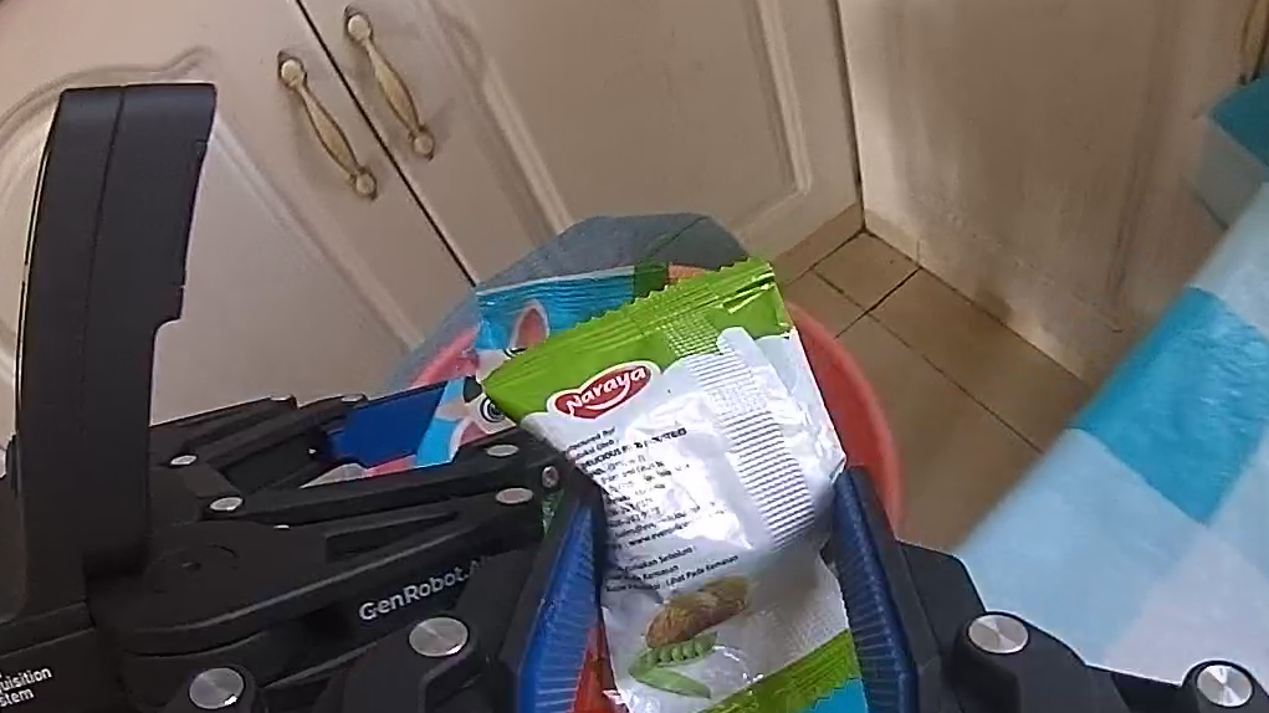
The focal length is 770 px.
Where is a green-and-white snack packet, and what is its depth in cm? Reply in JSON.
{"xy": [686, 404], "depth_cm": 12.0}
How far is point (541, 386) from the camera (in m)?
0.119
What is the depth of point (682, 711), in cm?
11.1
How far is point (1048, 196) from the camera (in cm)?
60.6
